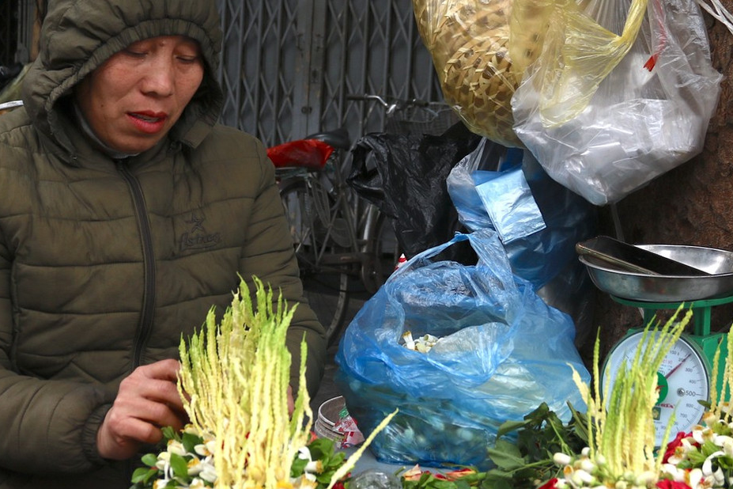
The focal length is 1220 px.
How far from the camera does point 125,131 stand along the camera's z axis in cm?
200

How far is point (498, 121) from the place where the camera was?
2.58 metres

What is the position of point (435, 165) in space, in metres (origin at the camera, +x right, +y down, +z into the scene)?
(0.19, -0.22, 3.48)

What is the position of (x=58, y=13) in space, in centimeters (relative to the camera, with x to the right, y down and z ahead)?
(-49, -37, 195)

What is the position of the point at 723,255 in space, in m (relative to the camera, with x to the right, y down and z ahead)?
(0.68, 0.02, 2.39)

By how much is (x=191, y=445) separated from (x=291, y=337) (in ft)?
1.91

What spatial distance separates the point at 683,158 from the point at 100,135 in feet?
3.73

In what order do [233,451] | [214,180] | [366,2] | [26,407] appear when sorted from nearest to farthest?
[233,451] < [26,407] < [214,180] < [366,2]

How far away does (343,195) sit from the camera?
18.7 ft

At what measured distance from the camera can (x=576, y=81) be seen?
2.42 meters

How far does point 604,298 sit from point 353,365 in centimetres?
72

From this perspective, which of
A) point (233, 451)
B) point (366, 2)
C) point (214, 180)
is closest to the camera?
point (233, 451)

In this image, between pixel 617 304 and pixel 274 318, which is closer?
pixel 274 318

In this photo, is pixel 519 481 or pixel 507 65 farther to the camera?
pixel 507 65

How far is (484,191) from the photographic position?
2.63 metres

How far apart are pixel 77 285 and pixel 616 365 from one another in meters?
0.93

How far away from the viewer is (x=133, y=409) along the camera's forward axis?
5.81 ft

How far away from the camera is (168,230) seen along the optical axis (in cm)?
210

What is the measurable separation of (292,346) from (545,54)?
0.81m

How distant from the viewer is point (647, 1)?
7.99ft

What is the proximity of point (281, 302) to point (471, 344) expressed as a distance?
63 cm

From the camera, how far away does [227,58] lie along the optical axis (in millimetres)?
7205

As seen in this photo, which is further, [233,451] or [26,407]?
[26,407]
